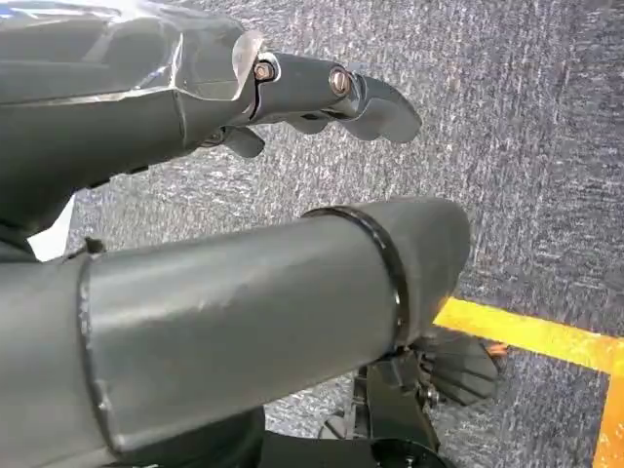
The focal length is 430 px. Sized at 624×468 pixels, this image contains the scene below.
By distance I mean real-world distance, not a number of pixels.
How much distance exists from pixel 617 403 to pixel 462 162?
1.158 feet

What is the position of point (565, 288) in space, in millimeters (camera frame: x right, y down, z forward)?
(317, 68, 528)

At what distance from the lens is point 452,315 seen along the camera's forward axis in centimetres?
59.2

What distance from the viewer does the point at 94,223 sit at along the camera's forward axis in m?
1.043

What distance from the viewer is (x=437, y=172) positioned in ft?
2.041

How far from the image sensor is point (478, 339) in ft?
1.874

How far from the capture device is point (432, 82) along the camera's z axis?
636 millimetres

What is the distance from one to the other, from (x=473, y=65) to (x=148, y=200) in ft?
2.304

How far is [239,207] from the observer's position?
80.5 centimetres

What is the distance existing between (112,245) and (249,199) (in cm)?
42.2

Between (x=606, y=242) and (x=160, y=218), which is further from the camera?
(x=160, y=218)

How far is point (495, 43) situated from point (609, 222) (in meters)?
0.288

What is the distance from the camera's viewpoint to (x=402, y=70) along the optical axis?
0.662 metres

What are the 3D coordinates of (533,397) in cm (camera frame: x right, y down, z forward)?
(28.2, 20.8, 53.4)

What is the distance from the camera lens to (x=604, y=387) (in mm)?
500

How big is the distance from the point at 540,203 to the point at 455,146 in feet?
0.456

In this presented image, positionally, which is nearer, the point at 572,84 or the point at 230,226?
the point at 572,84

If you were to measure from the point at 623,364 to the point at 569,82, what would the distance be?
35.4 cm

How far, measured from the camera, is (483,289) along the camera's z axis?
0.577 meters

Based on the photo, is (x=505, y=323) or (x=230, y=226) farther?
(x=230, y=226)

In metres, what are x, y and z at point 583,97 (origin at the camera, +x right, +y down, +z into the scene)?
(0.345, -0.174, 0.535)
